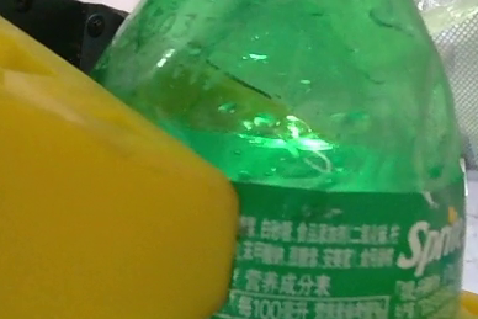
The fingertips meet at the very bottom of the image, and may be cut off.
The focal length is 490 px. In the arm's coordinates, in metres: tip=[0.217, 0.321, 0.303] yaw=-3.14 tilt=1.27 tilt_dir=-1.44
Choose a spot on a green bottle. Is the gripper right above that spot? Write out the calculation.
Green bottle: at (277, 49)
Spot straight below the gripper: (254, 309)
Gap right in the picture ≈ 0.021 m
Gap up in the picture ≈ 0.020 m
Picture right, in the arm's axes = (cos(yaw), sin(yaw)) = (cos(-3.14), sin(-3.14)) = (-1.000, -0.002)
Picture up, in the arm's axes = (-sin(yaw), cos(yaw)) = (0.002, -1.000)
Move = gap right * picture right + gap up * picture up = 0.021 * (-1.000, -0.002) + 0.020 * (0.002, -1.000) = (-0.021, -0.020) m
Target = tip + move = (0.217, 0.321) + (-0.021, -0.020) = (0.196, 0.301) m
Distance to move = sqrt((-0.021)^2 + (-0.020)^2) = 0.029 m
Lined up (within 0.02 m)? 0.029 >= 0.02, so no
